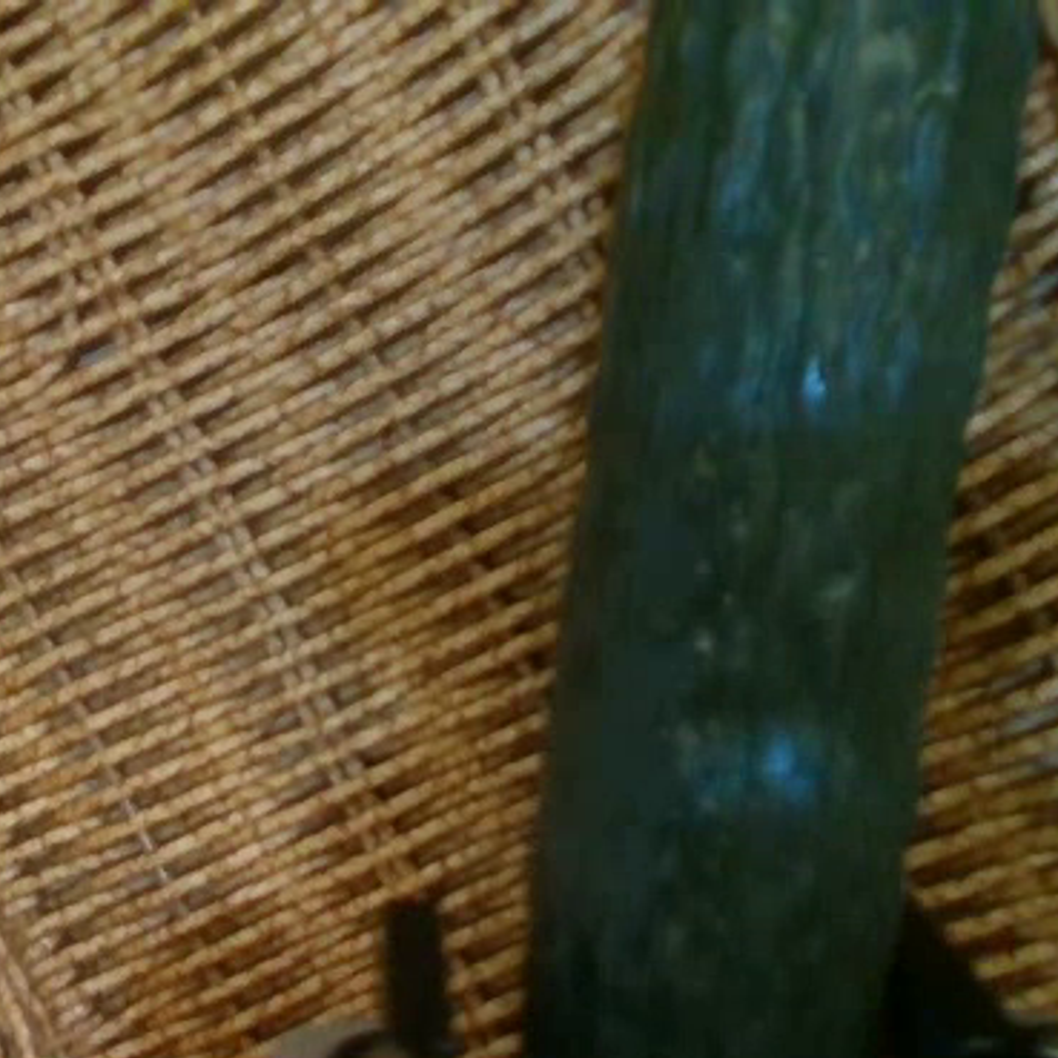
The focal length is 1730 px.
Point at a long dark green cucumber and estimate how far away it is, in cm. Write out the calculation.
Position in the image: (787, 574)
Opposite edges: (566, 591), (938, 642)
Apparent size = sqrt((938 - 566)^2 + (642 - 591)^2) = 375 px
Actual size: about 3.9 cm
Depth = focal length * actual size / apparent size = 1730 * 3.9 / 375 = 18.0 cm
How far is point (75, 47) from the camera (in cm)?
23.4
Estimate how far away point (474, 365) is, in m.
0.223
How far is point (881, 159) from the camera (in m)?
0.168
